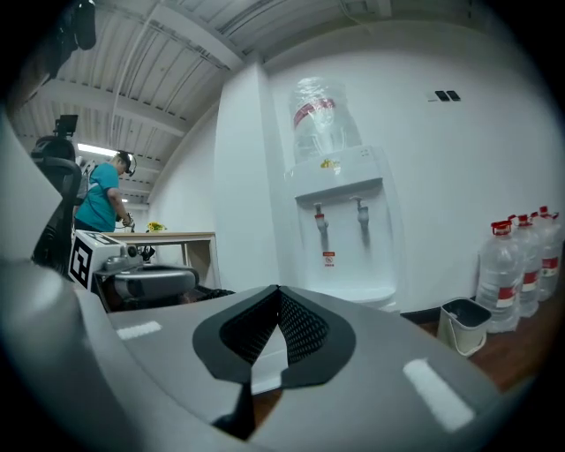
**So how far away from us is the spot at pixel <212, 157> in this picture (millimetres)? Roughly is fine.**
1458 mm.

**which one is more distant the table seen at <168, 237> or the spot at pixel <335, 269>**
The table seen at <168, 237>.

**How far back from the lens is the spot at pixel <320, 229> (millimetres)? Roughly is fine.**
339 mm.

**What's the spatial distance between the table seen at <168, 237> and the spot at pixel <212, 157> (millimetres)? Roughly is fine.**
1091 mm.

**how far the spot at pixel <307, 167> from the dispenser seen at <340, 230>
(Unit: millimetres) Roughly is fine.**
208 mm.

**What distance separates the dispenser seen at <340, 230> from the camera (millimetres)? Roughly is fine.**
357 mm.

